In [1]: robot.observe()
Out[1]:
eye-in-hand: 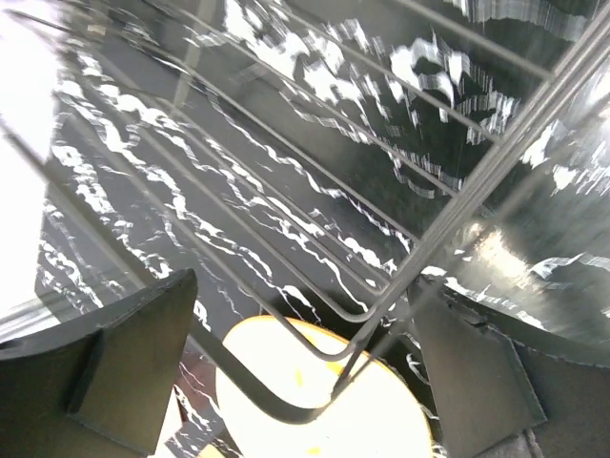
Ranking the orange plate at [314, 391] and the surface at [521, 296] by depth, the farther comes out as the orange plate at [314, 391].
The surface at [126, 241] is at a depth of 40.4 cm.
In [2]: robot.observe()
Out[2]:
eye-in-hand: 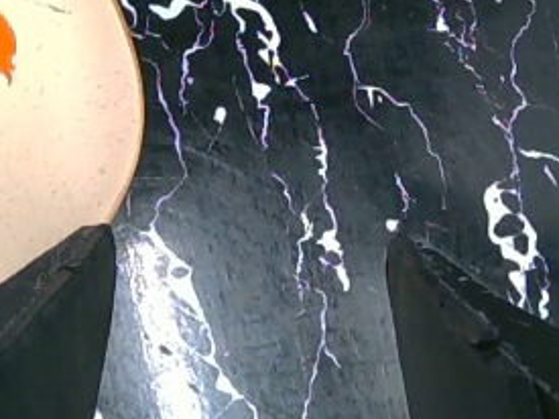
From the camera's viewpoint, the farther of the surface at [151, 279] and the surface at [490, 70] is the surface at [490, 70].
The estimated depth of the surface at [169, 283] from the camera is 31.4 cm.
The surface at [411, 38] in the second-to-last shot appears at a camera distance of 21.0 cm.
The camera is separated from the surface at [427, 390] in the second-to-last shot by 26.8 cm.
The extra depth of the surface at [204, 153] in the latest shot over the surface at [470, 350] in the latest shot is 22.4 cm.
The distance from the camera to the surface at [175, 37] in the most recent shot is 32.0 cm.
